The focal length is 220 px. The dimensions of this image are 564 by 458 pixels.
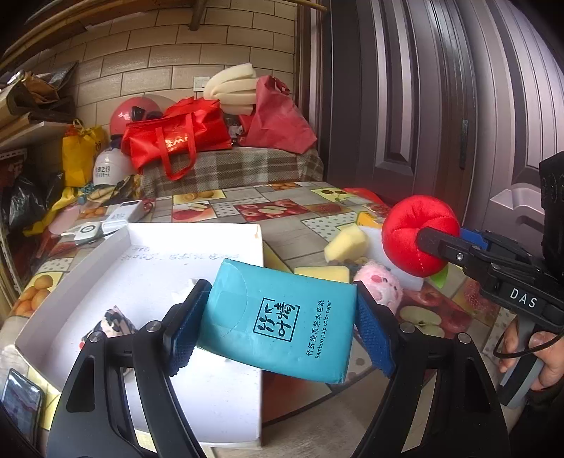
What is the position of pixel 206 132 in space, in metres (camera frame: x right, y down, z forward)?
(-0.256, -0.346, 0.684)

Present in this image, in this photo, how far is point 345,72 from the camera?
0.772 metres

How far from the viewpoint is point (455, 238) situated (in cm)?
11.2

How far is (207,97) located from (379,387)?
3.240 feet

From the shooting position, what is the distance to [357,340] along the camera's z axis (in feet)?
0.616

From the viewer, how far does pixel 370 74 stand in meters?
0.755

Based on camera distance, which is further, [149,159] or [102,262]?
[149,159]

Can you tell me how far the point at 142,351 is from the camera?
0.057 metres

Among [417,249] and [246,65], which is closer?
[417,249]

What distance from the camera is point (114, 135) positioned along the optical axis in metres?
0.636

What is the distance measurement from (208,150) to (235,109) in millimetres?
249

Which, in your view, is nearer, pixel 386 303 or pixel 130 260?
pixel 386 303

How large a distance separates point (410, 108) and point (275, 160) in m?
0.595

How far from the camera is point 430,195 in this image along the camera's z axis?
2.089 feet

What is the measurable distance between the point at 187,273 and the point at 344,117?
3.015 ft

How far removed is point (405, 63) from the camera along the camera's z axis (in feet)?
1.883

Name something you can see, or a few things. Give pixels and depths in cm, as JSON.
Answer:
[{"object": "white cardboard box", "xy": [148, 268], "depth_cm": 27.7}, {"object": "teal tissue pack", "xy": [282, 319], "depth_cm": 9.0}]

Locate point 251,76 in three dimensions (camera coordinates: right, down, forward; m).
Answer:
(-0.113, -0.624, 0.716)
